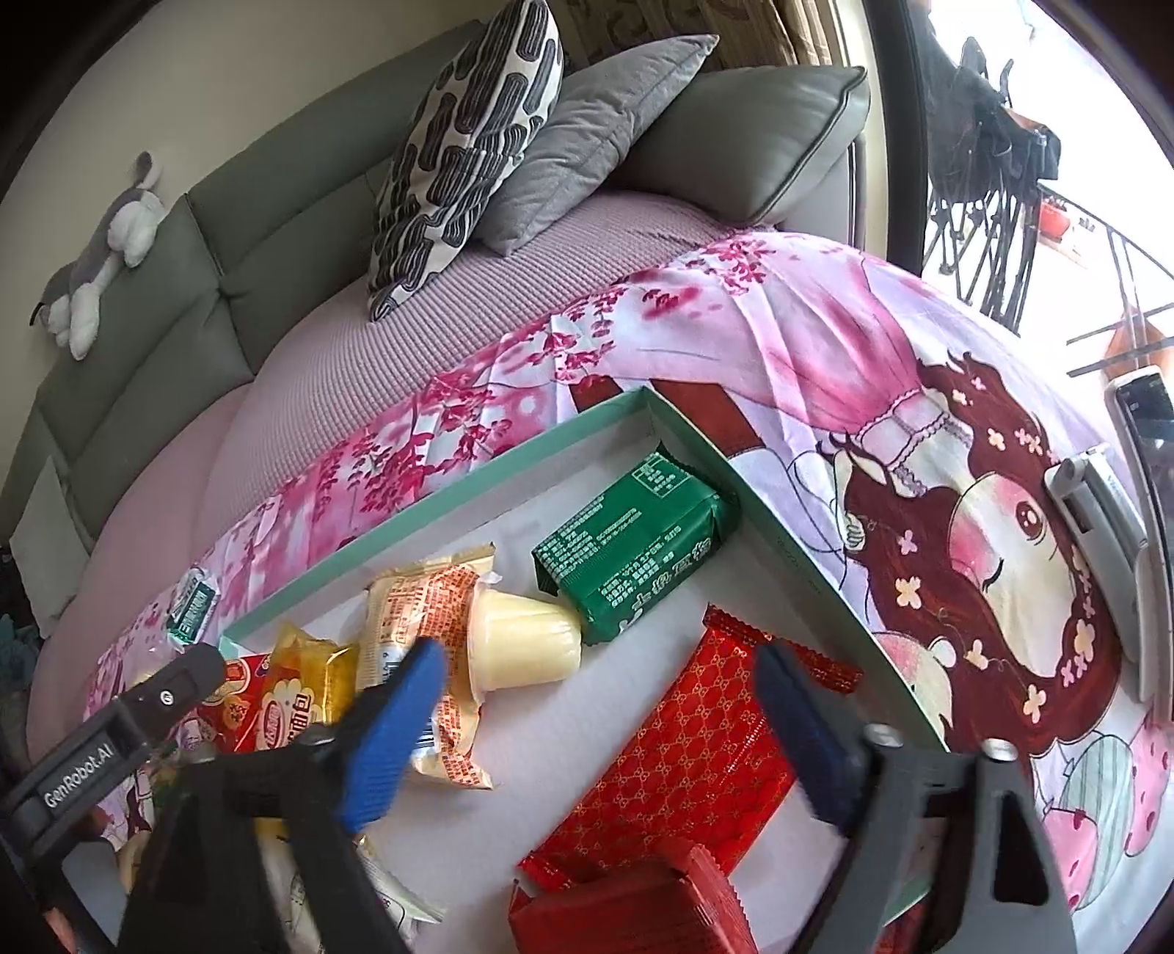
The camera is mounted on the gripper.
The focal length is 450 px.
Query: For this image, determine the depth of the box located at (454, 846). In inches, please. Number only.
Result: 5.3
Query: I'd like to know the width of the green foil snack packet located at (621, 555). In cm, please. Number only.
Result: 4.6
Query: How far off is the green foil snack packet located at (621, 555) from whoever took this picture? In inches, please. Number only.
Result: 6.4
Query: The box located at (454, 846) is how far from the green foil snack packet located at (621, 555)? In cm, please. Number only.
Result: 13.4
